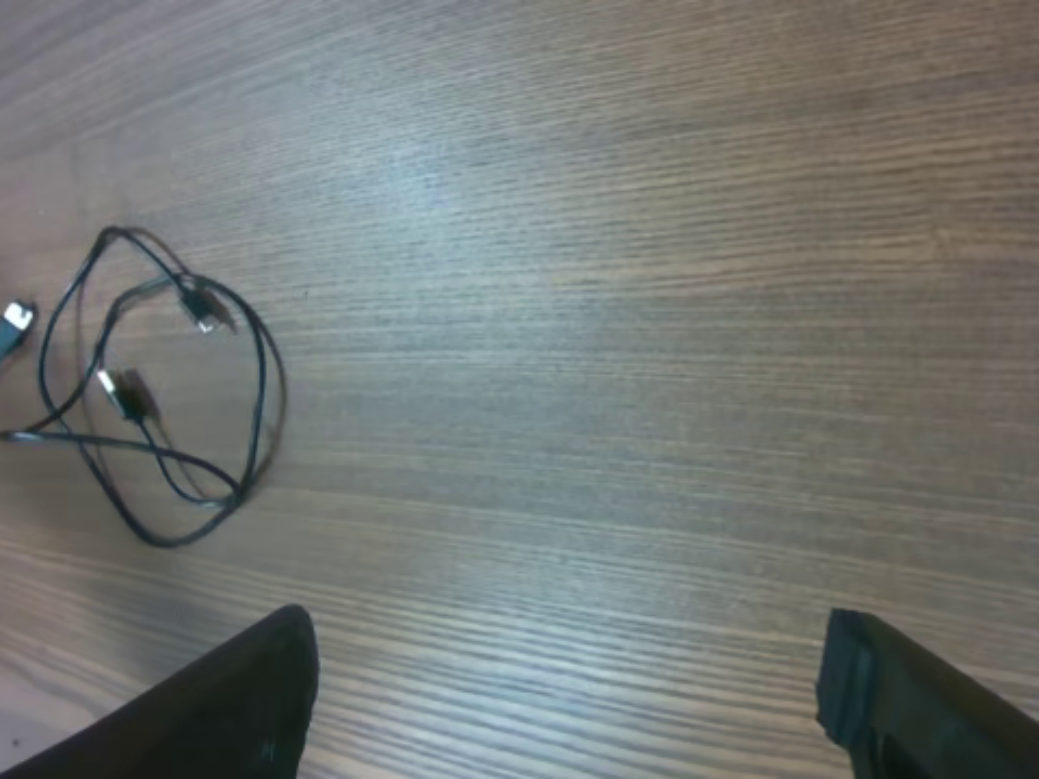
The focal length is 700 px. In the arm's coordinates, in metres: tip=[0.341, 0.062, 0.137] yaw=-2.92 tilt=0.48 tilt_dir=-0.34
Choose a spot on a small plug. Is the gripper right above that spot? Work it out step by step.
Small plug: at (122, 381)
Spot straight below the gripper: (768, 422)
Offset right in the picture ≈ -0.343 m
Offset up in the picture ≈ -0.013 m, after correcting for the viewing angle (in raw pixels, the point is above the landing spot)
Picture right, in the arm's axes = (cos(yaw), sin(yaw)) = (cos(-2.92), sin(-2.92)) = (-0.976, -0.220)
Picture up, in the arm's axes = (-sin(yaw), cos(yaw)) = (0.220, -0.976)
Move = offset right × picture right + offset up × picture up = -0.343 × (-0.976, -0.220) + (-0.013) × (0.220, -0.976) = (0.332, 0.088) m
Target = tip + move = (0.341, 0.062) + (0.332, 0.088) = (0.673, 0.150) m
Length of the move = √(0.332² + 0.088²) = 0.343 m
Lined up (within 0.02 m)? 0.343 ≥ 0.02, so no
